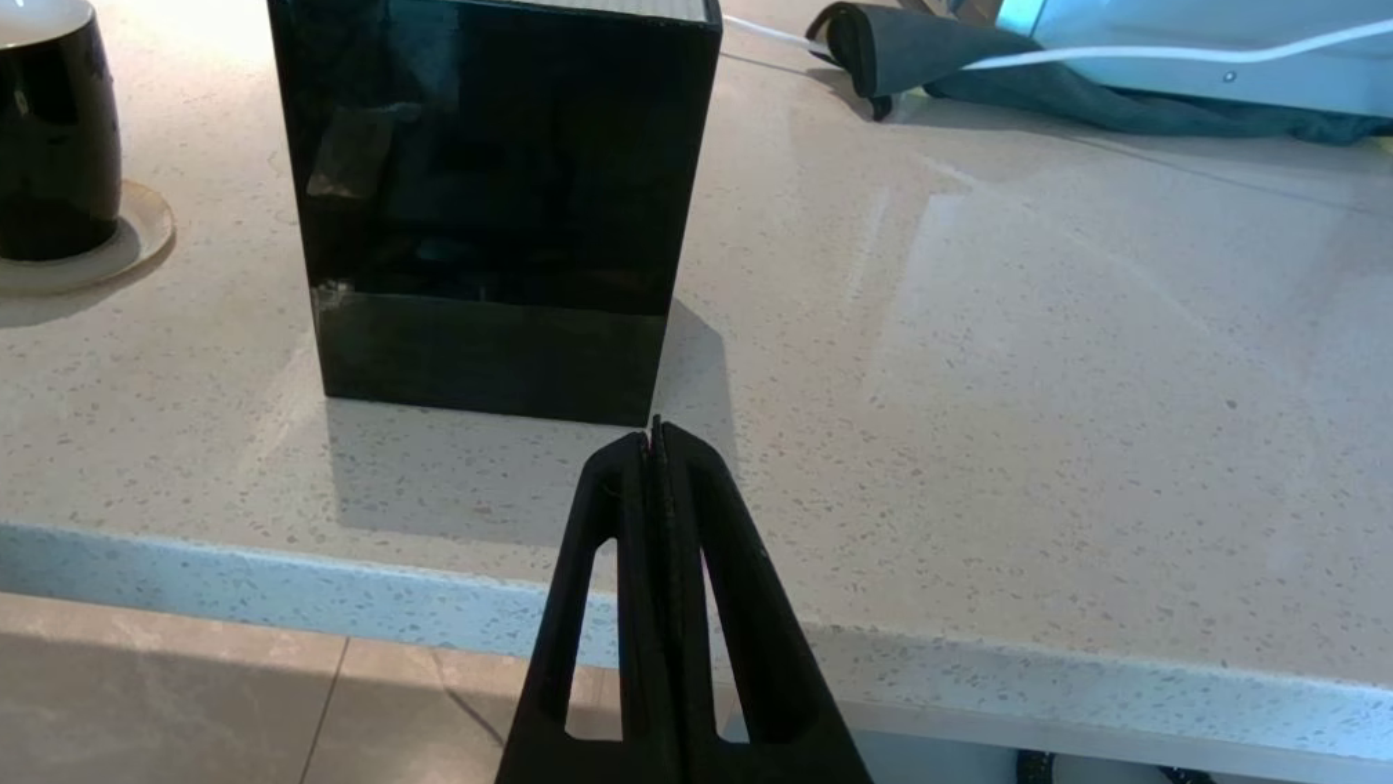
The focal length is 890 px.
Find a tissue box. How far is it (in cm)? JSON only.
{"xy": [493, 108], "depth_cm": 25.8}
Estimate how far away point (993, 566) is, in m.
0.324
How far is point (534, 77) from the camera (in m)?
0.251
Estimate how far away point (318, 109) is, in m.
0.262
